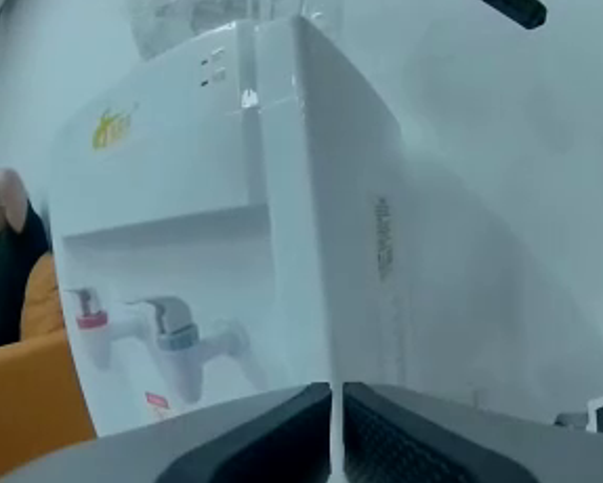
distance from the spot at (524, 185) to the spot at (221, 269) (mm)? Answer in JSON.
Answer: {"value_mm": 417}
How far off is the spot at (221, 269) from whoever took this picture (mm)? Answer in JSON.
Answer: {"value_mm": 219}
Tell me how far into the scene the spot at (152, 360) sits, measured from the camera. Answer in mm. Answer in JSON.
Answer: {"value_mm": 283}
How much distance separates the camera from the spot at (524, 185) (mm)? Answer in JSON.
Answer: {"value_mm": 382}
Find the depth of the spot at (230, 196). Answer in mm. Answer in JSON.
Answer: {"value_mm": 162}
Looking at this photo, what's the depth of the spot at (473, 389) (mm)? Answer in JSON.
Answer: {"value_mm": 461}
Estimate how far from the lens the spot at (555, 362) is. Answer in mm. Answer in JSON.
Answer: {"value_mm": 390}
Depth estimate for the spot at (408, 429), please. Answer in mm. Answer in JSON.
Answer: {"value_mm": 71}
